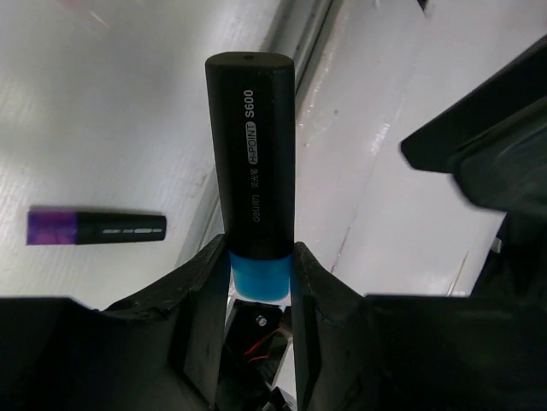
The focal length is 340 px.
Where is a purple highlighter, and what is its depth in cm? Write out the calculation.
Location: (49, 227)
Edge pixels: (96, 212), (96, 243)
Size in the image = 243 - 212 = 31 px
Real size ~ 2.5 cm
Depth = focal length * real size / size in the image = 340 * 2.5 / 31 = 27.4 cm
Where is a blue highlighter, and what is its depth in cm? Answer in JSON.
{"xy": [249, 85], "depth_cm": 8.6}
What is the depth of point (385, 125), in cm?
43.6
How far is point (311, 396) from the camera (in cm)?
2.8
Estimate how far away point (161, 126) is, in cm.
29.0
